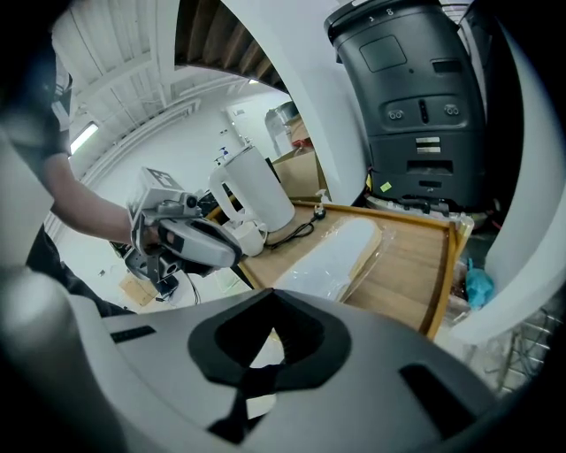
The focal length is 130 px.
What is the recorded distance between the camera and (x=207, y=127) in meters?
2.415

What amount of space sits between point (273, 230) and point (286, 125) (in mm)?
1265

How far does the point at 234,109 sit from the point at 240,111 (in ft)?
0.541

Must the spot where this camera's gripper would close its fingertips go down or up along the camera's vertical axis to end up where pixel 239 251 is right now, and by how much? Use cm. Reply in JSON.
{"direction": "up", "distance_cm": 2.3}

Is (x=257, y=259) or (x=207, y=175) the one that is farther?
(x=207, y=175)

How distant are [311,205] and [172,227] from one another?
38.0cm

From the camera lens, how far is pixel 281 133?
1234 millimetres

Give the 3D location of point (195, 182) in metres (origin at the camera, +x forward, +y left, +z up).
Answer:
(2.599, 1.783, 0.952)

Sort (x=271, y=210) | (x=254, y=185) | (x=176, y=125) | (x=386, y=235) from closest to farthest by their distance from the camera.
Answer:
1. (x=386, y=235)
2. (x=254, y=185)
3. (x=271, y=210)
4. (x=176, y=125)

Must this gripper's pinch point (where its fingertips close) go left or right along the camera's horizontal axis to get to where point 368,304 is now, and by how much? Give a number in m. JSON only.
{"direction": "right", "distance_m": 0.137}

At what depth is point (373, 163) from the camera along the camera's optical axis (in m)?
0.577

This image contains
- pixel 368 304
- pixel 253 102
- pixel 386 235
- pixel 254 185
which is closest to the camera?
pixel 368 304

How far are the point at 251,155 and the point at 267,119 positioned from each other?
188.8cm

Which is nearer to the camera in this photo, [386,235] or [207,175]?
[386,235]

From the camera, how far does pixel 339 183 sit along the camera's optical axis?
667 millimetres

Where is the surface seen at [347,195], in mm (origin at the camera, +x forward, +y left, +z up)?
(717, -412, 181)

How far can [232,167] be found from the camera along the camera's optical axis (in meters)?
0.322

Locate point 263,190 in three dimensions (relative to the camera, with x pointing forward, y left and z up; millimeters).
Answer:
(377, 36, 102)

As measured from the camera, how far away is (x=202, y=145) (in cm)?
247.3

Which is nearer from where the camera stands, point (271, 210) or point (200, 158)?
point (271, 210)

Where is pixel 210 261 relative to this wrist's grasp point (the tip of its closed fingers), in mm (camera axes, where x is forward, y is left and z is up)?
(30, 65, 14)

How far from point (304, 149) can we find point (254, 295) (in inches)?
51.01

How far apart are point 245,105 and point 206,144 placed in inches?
56.01

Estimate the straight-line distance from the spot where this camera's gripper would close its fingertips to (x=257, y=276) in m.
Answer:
0.223

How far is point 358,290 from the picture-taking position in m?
0.174

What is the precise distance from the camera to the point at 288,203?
0.437 meters

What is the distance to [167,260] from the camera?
156mm
